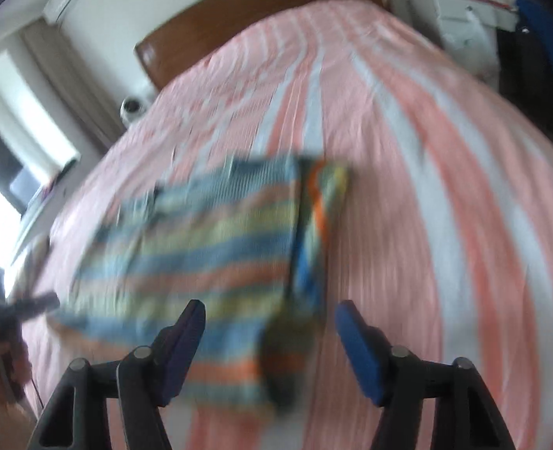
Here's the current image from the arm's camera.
Give an estimate of the distance between the spot at (120, 256) and the spot at (73, 231). Answer in millimetres. Tell me briefly. Answer: I'd say 384 millimeters.
Which sits closer to the camera, the spot at (73, 231) or the spot at (149, 238), in this frame? Tell me briefly. Answer: Looks like the spot at (149, 238).
what depth is the spot at (222, 273) at
Answer in millimetres. Tell me briefly. Answer: Somewhere near 198 millimeters.
Any idea how far the spot at (235, 149) is from the spot at (471, 265)? Answer in millimetres. Tell me briefly. Answer: It's about 333 millimeters.
How far away does the spot at (235, 149) sit from the point where this was shot? Answer in millimetres. Tell me briefly. Answer: Somewhere near 351 millimeters.
